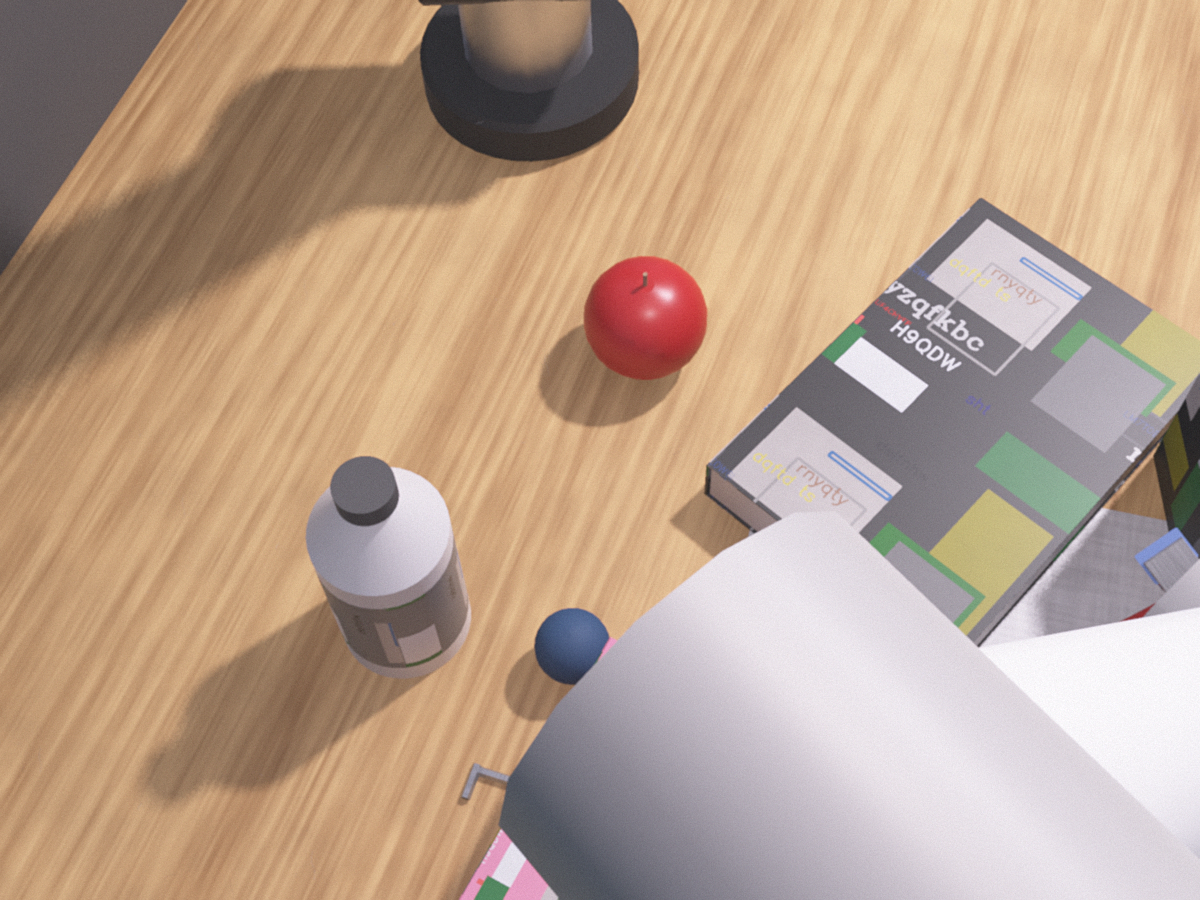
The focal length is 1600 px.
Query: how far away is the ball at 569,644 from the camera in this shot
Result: 812 millimetres
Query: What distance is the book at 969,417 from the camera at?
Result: 875 millimetres
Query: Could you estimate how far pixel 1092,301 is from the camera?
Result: 910 millimetres
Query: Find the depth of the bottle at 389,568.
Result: 749 millimetres
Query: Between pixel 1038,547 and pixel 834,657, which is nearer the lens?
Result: pixel 834,657
